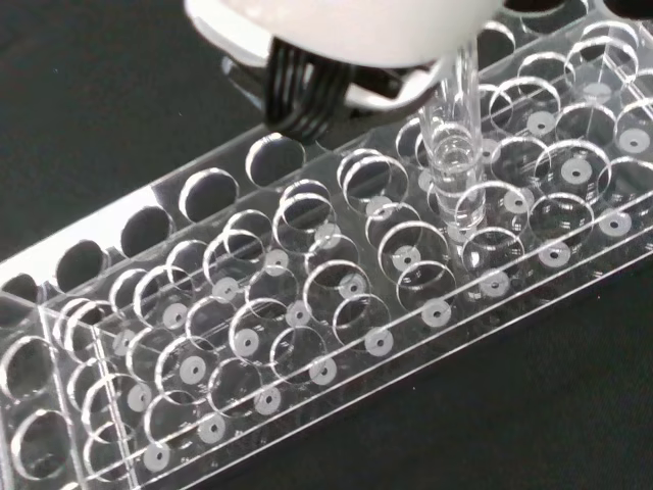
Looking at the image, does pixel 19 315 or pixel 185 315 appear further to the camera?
pixel 185 315

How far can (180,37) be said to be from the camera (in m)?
0.32

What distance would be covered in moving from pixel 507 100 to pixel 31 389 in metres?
0.20

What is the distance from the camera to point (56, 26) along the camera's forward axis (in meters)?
0.34

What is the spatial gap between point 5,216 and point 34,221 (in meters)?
0.02

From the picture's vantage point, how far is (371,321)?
239 mm

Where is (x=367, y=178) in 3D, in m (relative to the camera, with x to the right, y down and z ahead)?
(0.016, -0.029, 0.264)

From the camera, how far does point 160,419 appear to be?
9.57 inches

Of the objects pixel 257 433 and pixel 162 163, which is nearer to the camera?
pixel 257 433

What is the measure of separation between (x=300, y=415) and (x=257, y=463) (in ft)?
0.08

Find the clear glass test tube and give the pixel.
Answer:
(456, 143)

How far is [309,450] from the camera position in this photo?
0.763 ft

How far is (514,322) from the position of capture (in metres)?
0.23

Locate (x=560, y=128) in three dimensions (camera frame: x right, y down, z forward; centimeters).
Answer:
(9.0, -4.6, 24.5)

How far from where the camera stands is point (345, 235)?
24.9 cm

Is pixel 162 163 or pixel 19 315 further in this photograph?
pixel 162 163

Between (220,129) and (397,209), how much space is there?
0.10 meters

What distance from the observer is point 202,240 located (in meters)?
0.25
